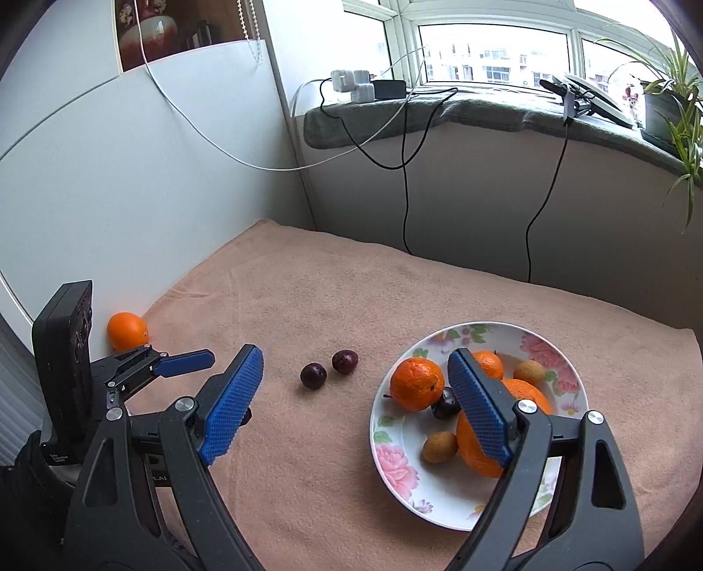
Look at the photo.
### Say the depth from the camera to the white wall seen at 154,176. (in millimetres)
323 mm

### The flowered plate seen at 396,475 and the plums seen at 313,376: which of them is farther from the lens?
the plums

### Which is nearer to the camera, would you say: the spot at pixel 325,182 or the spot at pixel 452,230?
the spot at pixel 452,230

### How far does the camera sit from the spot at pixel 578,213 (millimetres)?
296 mm

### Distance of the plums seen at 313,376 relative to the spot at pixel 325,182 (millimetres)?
445 mm

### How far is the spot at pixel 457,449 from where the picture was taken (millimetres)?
157 mm

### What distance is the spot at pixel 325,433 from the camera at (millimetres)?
204 mm

